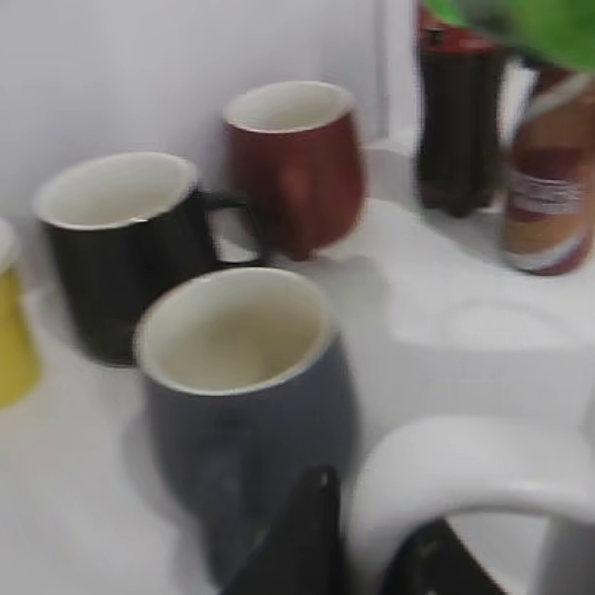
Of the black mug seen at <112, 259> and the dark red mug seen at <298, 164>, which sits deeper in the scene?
the dark red mug
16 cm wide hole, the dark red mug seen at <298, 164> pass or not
yes
